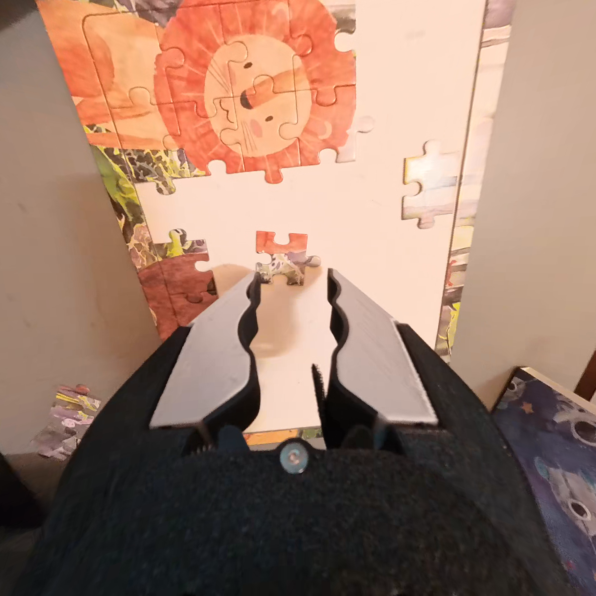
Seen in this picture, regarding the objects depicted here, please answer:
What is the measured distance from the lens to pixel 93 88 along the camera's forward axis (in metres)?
0.12

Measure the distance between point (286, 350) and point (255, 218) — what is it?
9.7 centimetres

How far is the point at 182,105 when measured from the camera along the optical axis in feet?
0.42

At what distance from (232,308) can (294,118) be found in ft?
0.35

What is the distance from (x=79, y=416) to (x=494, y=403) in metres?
0.35

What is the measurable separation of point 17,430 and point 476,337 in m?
0.38

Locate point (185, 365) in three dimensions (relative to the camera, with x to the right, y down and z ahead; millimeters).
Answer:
(-34, 21, 77)

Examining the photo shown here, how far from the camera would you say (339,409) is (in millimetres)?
73

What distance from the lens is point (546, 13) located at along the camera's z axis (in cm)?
12.0

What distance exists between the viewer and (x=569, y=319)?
189mm

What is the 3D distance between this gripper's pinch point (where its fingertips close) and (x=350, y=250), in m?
0.04

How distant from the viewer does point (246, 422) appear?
7.5 cm

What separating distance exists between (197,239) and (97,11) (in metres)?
0.11

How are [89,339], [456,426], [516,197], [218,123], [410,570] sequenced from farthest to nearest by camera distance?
[89,339]
[516,197]
[218,123]
[456,426]
[410,570]

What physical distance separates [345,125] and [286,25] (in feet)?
0.17

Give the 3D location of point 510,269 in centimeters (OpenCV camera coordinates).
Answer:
(14.5, -1.9, 17.1)

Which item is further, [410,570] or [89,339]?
[89,339]

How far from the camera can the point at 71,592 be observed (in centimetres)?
3.6

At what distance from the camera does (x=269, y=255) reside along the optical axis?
0.16m

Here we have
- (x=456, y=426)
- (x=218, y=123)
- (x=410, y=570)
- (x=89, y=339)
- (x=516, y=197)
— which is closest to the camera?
(x=410, y=570)

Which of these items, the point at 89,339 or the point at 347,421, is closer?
the point at 347,421

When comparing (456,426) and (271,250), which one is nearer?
(456,426)

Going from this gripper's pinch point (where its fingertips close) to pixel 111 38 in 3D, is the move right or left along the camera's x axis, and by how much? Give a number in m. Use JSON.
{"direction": "left", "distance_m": 0.086}

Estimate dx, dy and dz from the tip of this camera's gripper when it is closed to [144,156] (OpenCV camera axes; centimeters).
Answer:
(-8.3, -6.2, -1.6)

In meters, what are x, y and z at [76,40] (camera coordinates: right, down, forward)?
(-0.103, -0.120, 0.116)

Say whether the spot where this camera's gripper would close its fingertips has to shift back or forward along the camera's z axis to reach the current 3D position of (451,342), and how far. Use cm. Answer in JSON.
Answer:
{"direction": "forward", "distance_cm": 4.0}

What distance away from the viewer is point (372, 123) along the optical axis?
0.14 m
